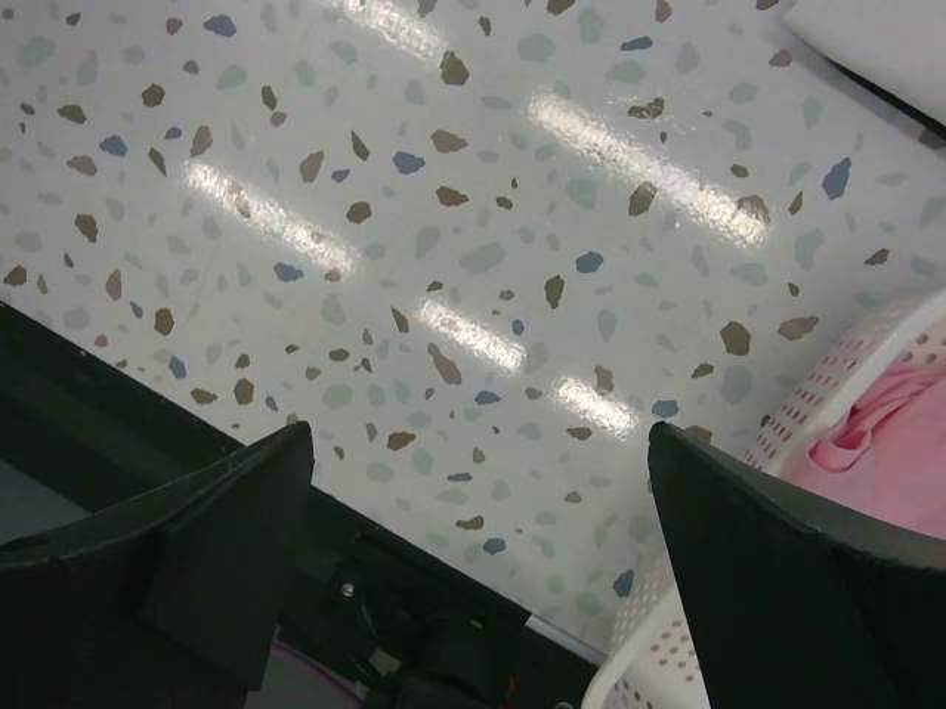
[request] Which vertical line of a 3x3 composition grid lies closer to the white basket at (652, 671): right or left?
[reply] right
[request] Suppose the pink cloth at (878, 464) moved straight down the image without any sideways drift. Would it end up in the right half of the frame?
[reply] yes
